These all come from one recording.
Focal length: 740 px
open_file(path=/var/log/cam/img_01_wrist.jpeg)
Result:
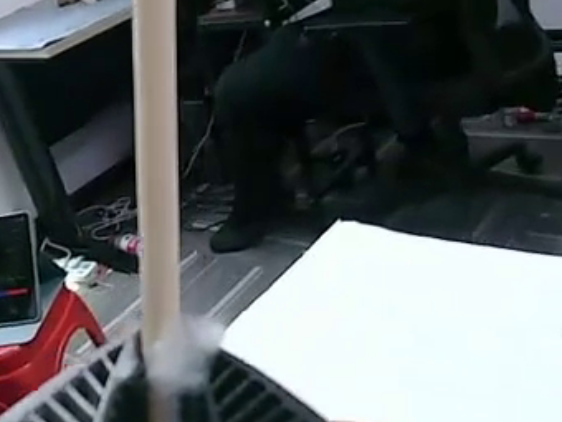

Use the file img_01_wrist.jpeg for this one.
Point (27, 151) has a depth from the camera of 6.7 feet.
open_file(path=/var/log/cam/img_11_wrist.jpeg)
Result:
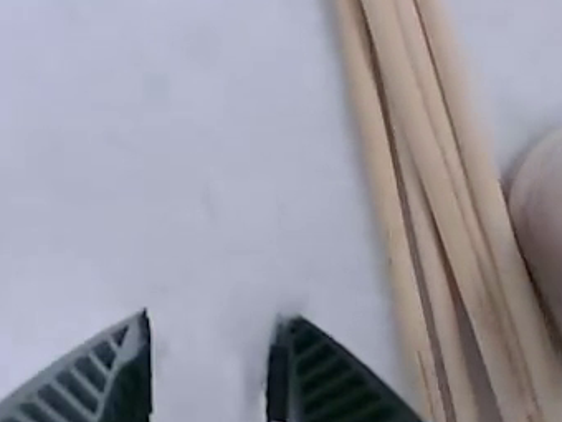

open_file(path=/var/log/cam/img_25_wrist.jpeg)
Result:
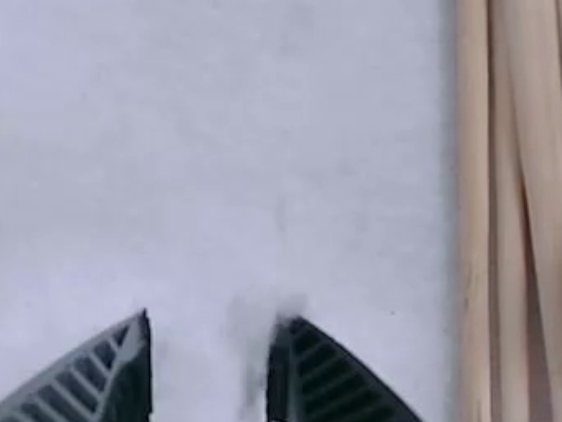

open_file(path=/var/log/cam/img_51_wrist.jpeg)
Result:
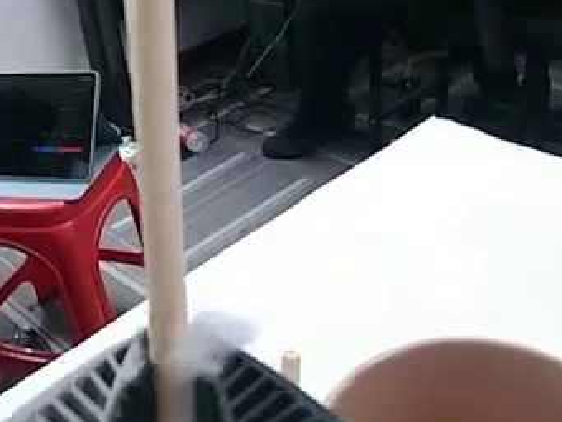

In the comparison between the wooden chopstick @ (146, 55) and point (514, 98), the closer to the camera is the wooden chopstick @ (146, 55).
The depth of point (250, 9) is 7.5 feet.
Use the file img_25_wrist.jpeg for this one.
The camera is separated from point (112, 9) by 0.5 feet.
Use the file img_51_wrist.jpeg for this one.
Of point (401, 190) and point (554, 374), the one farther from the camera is point (401, 190).
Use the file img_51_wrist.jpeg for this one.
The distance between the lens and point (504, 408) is 0.6 feet.
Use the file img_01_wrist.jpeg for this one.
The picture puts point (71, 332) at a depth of 4.2 feet.
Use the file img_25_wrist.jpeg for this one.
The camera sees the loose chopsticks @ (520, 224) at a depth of 0.5 feet.
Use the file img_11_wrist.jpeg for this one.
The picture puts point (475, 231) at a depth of 0.6 feet.
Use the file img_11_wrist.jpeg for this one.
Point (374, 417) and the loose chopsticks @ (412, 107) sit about 0.3 feet from each other.
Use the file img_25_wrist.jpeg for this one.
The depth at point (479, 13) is 0.5 feet.
